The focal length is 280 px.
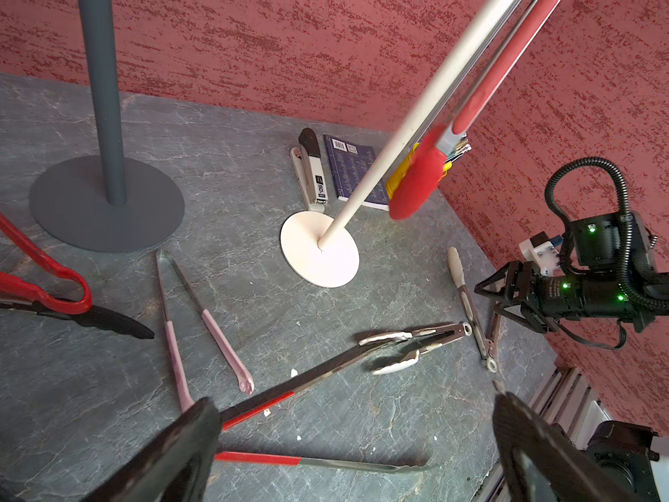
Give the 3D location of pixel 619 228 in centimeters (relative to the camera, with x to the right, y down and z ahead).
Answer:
(33.5, -2.5, 30.4)

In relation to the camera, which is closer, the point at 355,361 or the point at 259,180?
the point at 355,361

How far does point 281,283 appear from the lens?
0.403 meters

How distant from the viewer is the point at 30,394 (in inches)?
9.76

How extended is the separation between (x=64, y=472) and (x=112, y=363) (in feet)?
0.252

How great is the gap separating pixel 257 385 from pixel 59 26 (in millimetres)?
495

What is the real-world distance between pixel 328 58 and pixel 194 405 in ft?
2.061

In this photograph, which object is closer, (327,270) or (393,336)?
(393,336)

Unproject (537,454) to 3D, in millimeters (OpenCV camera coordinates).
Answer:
(53, 50, 70)

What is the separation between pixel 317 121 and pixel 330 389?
0.563m

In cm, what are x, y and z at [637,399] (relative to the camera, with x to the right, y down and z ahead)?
(64.7, 29.6, 55.0)

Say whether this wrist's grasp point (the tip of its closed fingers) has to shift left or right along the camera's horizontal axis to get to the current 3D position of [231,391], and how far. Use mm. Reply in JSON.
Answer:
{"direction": "left", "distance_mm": 115}

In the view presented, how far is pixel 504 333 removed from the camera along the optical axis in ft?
1.894

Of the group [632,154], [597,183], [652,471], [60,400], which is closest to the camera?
[60,400]

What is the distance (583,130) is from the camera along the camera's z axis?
0.560 meters

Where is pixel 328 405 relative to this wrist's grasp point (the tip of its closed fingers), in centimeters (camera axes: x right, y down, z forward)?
(-1.3, 12.4, 24.8)

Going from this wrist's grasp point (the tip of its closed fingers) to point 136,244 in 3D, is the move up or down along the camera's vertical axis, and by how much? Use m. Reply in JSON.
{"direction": "up", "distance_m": 0.057}

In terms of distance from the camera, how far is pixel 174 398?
0.939 ft

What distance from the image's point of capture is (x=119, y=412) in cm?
26.4

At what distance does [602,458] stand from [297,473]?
378 millimetres

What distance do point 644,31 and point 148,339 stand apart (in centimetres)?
90.6

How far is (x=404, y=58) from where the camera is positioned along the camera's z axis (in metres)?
0.644

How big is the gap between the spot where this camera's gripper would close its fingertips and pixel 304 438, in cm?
26.5

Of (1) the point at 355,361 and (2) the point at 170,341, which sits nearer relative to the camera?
(2) the point at 170,341

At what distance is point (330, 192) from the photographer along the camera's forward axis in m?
0.561

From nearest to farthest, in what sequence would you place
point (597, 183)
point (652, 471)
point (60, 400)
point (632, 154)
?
point (60, 400), point (652, 471), point (632, 154), point (597, 183)

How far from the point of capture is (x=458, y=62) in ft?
0.824
